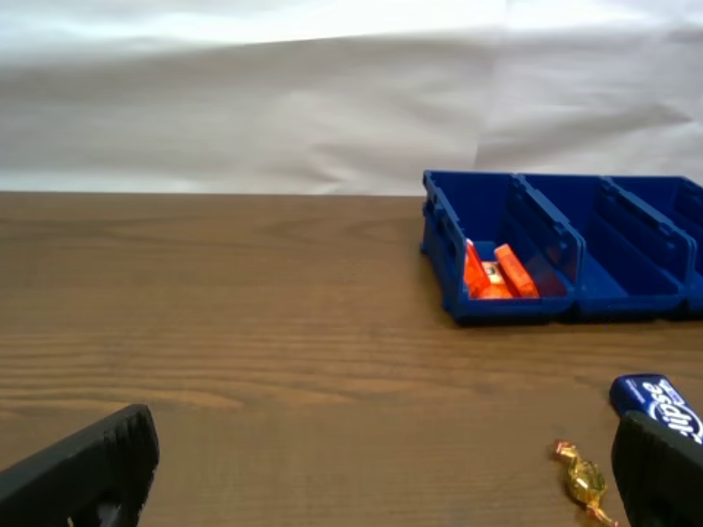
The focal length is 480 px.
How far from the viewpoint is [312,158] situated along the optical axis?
23.67 inches

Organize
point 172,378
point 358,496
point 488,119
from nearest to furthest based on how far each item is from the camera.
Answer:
point 358,496
point 172,378
point 488,119

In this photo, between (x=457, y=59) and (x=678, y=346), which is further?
(x=457, y=59)

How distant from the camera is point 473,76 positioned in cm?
55.4

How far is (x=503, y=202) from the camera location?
1.644 ft

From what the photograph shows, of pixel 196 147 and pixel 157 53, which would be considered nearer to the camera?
pixel 157 53

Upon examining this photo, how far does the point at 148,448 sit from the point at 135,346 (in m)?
0.298

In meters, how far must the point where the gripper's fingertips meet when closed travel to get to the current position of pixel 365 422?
0.228

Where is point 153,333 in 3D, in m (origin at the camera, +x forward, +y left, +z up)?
(0.385, 0.157, -0.055)

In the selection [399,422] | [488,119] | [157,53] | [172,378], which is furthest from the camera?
[488,119]

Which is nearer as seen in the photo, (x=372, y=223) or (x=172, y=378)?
(x=172, y=378)

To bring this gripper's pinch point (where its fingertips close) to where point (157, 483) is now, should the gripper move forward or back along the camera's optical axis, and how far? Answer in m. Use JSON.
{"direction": "forward", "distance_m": 0.177}

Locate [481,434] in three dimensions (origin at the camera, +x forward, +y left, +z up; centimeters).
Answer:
(30.6, -8.5, -11.2)

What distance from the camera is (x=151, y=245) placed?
50.2 cm

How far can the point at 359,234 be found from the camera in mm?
539

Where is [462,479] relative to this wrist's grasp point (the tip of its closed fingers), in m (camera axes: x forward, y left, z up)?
(0.181, -0.061, -0.092)

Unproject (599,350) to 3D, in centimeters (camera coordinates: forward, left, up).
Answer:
(37.9, -20.4, -7.2)

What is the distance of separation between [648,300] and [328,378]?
0.908 feet

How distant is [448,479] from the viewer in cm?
27.7

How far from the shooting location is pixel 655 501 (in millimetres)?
75

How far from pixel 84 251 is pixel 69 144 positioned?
0.572ft

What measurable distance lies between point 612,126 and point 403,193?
0.285 m

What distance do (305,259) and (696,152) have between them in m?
0.560

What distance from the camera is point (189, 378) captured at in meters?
0.343

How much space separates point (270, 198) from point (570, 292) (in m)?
0.383

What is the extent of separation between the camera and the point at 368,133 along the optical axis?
0.586 meters

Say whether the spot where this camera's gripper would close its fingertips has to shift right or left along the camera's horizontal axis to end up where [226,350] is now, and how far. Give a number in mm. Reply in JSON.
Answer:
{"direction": "left", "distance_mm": 101}
